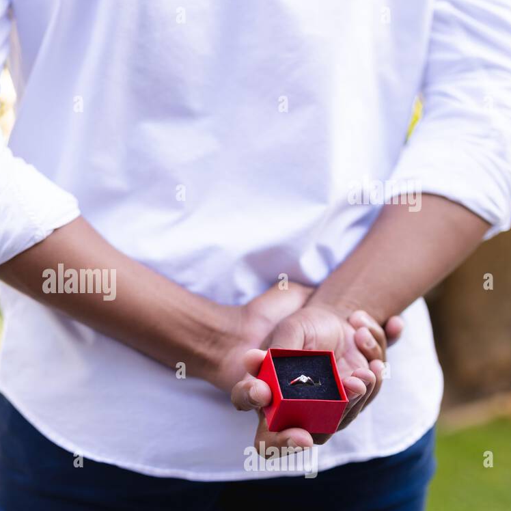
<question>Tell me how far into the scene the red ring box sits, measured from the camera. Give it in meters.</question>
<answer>1.12 meters</answer>
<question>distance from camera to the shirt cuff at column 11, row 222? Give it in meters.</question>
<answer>1.16 meters</answer>
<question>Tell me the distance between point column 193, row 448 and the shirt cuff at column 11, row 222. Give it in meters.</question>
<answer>0.27 meters</answer>
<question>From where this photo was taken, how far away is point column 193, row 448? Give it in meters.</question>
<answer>1.23 meters</answer>
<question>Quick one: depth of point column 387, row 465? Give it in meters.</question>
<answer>1.29 meters</answer>
